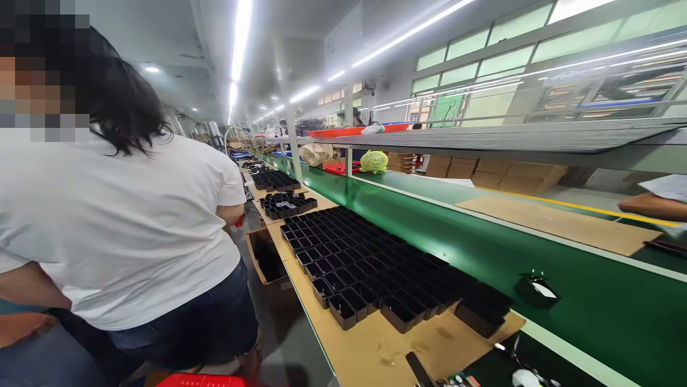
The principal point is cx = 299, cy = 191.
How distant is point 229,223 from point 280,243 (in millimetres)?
202

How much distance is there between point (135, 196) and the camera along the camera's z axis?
1.021ft

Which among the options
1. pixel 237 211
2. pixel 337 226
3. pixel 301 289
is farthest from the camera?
pixel 337 226

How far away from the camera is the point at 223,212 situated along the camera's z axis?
0.536 metres

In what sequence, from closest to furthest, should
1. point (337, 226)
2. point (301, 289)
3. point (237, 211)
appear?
point (301, 289), point (237, 211), point (337, 226)

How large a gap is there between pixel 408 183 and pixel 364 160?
52.2 centimetres

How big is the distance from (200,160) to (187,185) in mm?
80

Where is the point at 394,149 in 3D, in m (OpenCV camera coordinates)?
(0.417, -0.242, 0.783)

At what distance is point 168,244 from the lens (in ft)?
1.194

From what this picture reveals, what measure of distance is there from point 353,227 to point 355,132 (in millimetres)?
506

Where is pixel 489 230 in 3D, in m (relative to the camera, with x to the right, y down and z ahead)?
(0.708, 0.195, 0.664)

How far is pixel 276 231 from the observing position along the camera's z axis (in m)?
0.712

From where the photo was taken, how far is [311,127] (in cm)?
134.3

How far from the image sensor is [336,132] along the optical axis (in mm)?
802

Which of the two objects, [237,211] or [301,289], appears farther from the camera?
[237,211]

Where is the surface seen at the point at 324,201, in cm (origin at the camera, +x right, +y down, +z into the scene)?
(14.0, 7.2, 97.0)

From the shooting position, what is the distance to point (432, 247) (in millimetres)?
591

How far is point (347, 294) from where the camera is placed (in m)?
0.426

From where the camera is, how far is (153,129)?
330 millimetres

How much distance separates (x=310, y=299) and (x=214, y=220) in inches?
13.65

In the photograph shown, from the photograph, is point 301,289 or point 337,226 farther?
point 337,226

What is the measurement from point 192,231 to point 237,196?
0.553ft
